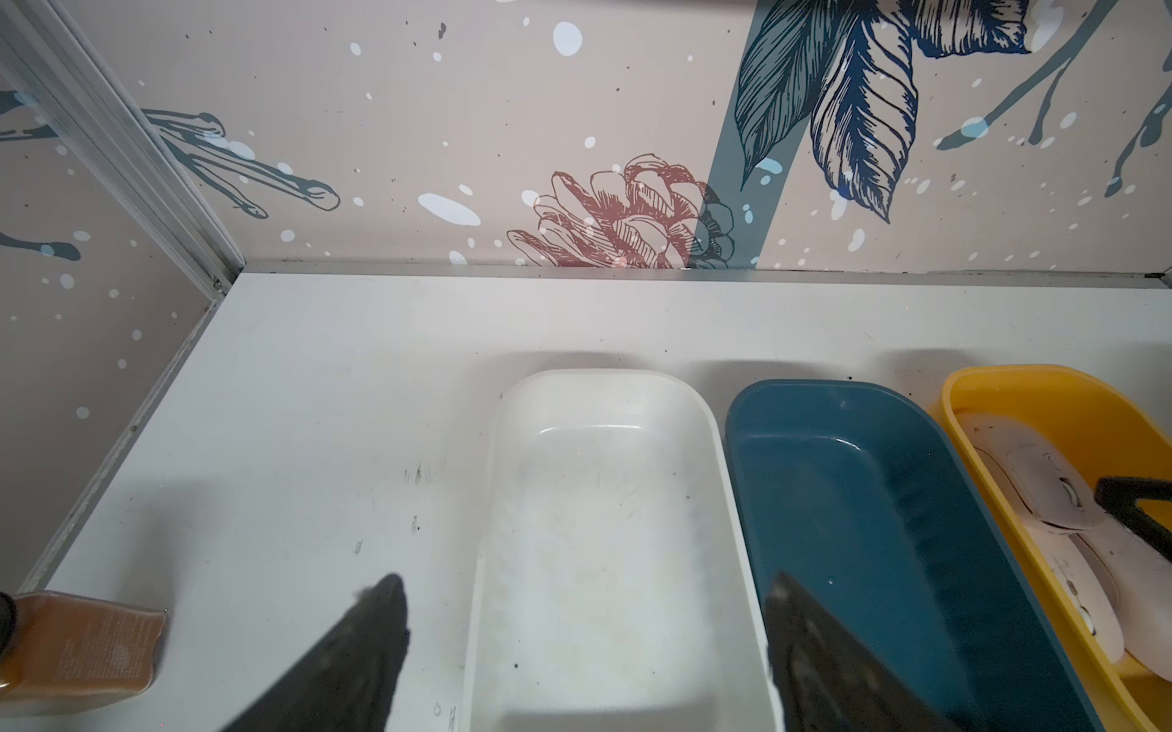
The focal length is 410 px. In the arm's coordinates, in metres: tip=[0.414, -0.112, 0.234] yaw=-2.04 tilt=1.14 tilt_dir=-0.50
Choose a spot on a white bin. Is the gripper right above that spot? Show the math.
White bin: at (506, 404)
Going straight down, the gripper lands at: (560, 664)
Gap right in the picture: about -0.045 m
Gap up in the picture: about 0.142 m
Picture right, in the arm's axes = (cos(yaw), sin(yaw)) = (cos(-2.04), sin(-2.04)) = (-0.452, -0.892)
Picture up, in the arm's axes = (-sin(yaw), cos(yaw)) = (0.892, -0.452)
Move = gap right * picture right + gap up * picture up = -0.045 * (-0.452, -0.892) + 0.142 * (0.892, -0.452) = (0.147, -0.024) m
Goal = tip + move = (0.414, -0.112) + (0.147, -0.024) = (0.561, -0.136) m
Distance to move = sqrt(0.147^2 + (-0.024)^2) = 0.149 m
Lined up (within 0.02 m)? 0.149 >= 0.02, so no
